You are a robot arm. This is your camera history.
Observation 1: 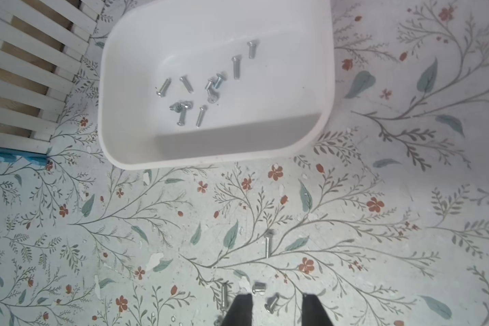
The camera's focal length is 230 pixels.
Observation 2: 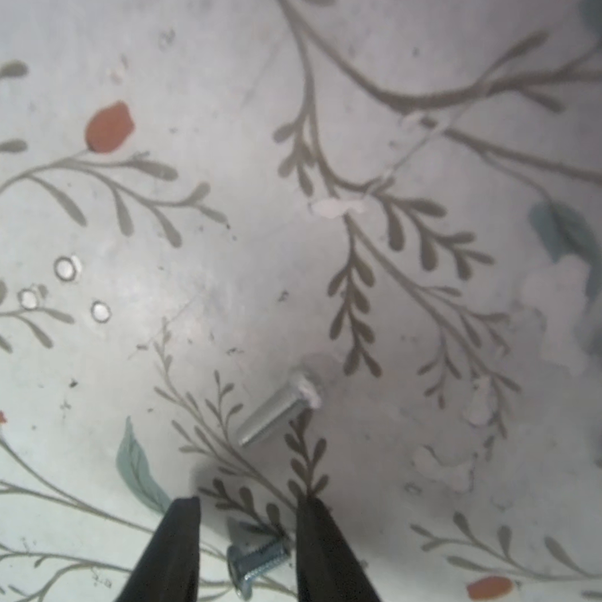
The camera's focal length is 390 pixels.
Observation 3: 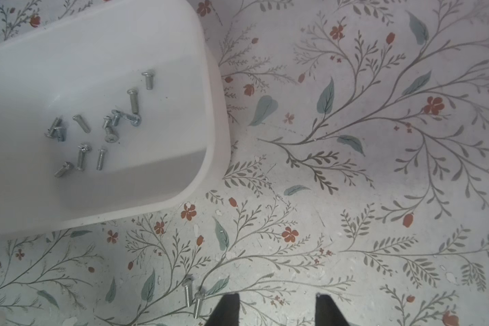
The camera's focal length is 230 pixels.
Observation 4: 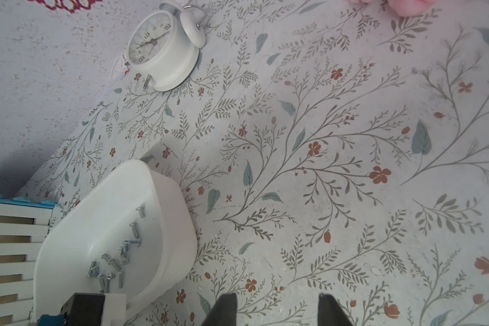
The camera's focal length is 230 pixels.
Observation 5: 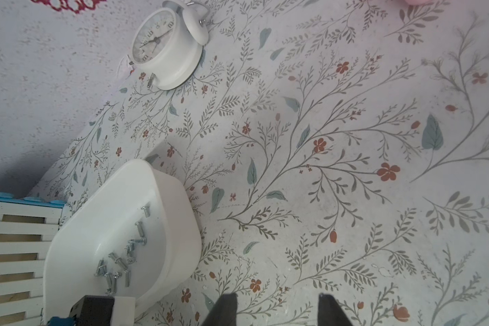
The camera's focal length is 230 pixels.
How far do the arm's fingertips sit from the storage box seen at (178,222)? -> 8.0 inches
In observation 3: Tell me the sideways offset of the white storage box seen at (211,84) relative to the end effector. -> 1.9 inches to the left
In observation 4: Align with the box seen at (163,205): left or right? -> left
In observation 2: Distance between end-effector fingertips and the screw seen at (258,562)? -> 0.6 inches
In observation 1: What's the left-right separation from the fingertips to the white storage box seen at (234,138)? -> 2.0 inches to the left
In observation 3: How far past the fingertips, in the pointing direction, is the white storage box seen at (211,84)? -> 4.5 inches
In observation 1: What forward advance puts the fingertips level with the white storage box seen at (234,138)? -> 7.7 inches
